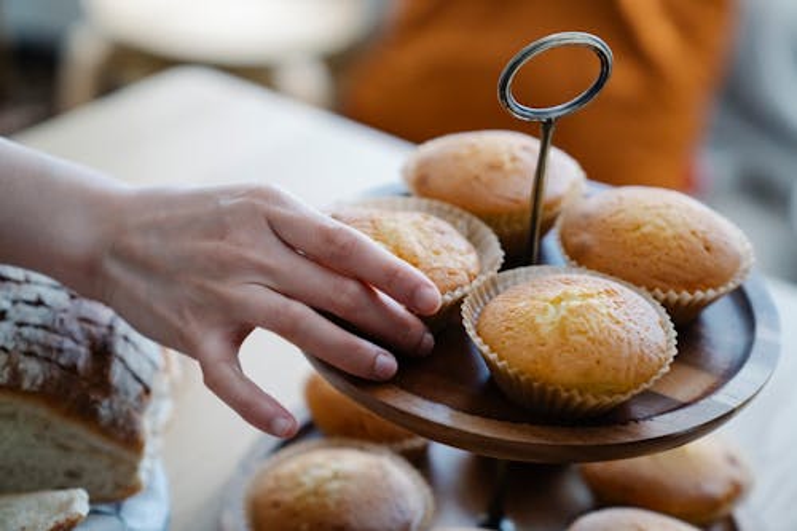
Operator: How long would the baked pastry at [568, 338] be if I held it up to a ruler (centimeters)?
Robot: 7.6 centimeters
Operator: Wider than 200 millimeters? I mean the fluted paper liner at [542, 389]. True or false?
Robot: false
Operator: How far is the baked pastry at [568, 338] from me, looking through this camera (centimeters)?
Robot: 52.3 centimeters
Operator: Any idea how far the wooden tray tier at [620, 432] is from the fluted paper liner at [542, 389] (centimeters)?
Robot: 3.1 centimeters
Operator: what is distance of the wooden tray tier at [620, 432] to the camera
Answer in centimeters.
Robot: 50.9 centimeters
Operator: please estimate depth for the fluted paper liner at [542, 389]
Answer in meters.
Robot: 0.512 meters
